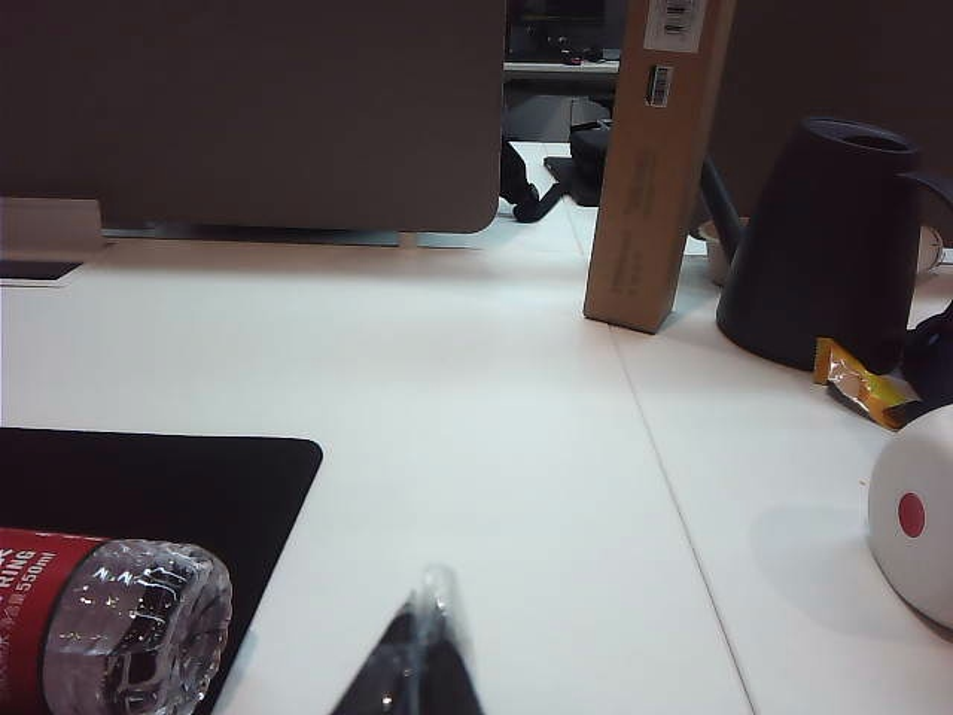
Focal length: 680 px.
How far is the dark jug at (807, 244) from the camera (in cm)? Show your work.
Physical size ≈ 18.1 cm
Endpoints: (770, 357), (849, 121)
Size in pixels = √((849 - 770)² + (357 - 121)²) = 249 px
Depth = focal length · physical size / size in pixels = 680 · 18.1 / 249 = 49.4 cm
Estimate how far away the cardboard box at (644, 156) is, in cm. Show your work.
Physical size ≈ 7.2 cm
Endpoints: (610, 150), (700, 168)
Size in pixels = √((700 - 610)² + (168 - 150)²) = 92 px
Depth = focal length · physical size / size in pixels = 680 · 7.2 / 92 = 53.2 cm
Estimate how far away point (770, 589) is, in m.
0.321
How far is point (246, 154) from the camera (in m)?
0.711
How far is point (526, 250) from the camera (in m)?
0.767
